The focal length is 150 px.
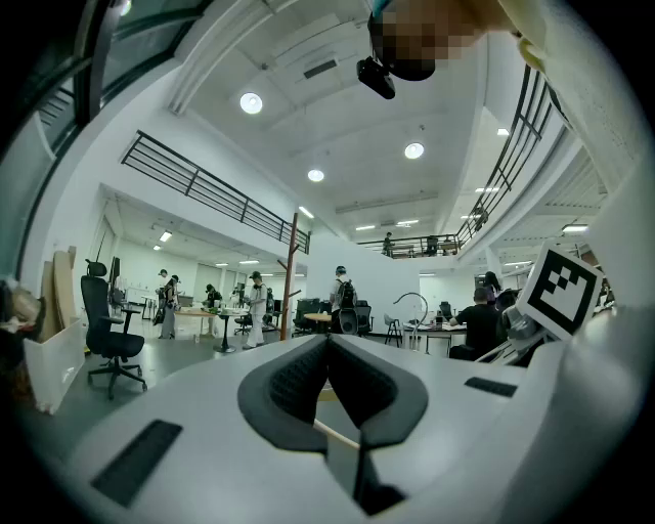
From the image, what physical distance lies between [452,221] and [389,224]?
415.6cm

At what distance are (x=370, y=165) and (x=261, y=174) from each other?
4.444 meters

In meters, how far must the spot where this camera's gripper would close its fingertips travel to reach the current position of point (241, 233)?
4.889

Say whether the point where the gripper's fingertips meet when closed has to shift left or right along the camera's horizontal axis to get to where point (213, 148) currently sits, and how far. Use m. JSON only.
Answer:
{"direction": "left", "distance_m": 3.360}

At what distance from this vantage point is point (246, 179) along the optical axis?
15.265 ft

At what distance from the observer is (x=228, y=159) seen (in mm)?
3935

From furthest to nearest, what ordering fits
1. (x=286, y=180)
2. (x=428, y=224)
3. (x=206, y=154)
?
(x=428, y=224), (x=286, y=180), (x=206, y=154)

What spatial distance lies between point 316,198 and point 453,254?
24.656 feet

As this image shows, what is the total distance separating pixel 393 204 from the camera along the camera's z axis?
7.824m

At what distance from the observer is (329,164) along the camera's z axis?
19.132ft

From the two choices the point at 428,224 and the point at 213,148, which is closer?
the point at 213,148

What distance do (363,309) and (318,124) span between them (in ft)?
20.506

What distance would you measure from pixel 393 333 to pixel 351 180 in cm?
649.6

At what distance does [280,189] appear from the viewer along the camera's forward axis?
6352 millimetres

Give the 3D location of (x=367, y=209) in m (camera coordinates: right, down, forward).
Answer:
(2.428, -3.046, 8.649)

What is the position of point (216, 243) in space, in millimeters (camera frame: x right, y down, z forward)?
(-3552, -583, 4367)

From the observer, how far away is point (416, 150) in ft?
12.817

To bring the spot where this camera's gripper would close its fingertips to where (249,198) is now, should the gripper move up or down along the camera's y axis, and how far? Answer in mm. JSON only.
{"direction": "up", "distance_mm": 2124}

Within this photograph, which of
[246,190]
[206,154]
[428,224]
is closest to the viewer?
[206,154]

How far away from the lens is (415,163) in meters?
5.146

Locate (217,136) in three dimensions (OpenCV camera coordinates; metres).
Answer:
(-3.392, -3.884, 3.422)

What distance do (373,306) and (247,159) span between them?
674.0 cm

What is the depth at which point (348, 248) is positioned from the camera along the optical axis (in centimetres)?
608.5

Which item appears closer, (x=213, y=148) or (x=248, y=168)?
(x=213, y=148)

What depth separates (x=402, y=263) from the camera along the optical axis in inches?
205.49

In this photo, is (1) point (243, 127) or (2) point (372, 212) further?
(2) point (372, 212)

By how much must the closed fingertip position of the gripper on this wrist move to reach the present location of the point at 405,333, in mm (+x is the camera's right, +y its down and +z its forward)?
(1193, 1042, 1960)
